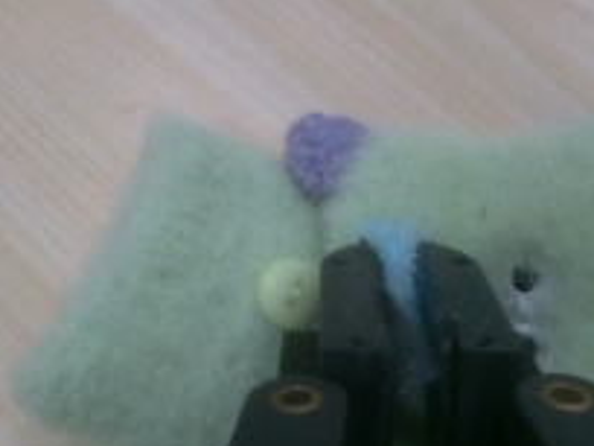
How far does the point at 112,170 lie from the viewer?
0.138 metres

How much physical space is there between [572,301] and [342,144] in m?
0.046

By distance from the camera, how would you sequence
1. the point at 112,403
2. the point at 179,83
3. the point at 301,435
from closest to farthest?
the point at 301,435 < the point at 112,403 < the point at 179,83

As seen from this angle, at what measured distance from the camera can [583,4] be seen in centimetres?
14.2

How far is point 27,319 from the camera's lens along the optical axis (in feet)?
0.412

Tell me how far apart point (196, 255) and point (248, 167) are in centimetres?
2.1

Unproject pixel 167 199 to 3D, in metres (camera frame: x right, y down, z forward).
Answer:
(-0.026, -0.005, 0.130)

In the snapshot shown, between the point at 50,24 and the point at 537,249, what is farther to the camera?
the point at 50,24

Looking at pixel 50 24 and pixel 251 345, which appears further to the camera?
pixel 50 24

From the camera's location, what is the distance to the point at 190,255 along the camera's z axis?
0.124 m

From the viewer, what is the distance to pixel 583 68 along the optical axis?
0.442ft

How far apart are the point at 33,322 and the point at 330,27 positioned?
0.090m

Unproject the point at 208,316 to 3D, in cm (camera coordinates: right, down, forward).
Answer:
(-1.4, 1.5, 10.0)

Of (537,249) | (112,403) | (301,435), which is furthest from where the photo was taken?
(112,403)

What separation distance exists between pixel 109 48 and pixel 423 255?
0.098m

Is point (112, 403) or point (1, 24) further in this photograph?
point (1, 24)

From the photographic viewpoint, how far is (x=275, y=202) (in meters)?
0.127

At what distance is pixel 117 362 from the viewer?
116 millimetres

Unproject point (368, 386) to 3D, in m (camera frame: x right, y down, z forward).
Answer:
(0.008, 0.019, 0.073)

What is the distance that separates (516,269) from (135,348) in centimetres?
6.9

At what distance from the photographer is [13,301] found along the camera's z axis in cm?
12.8

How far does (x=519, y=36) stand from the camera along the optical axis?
0.140 meters

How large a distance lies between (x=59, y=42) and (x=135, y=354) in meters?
0.081
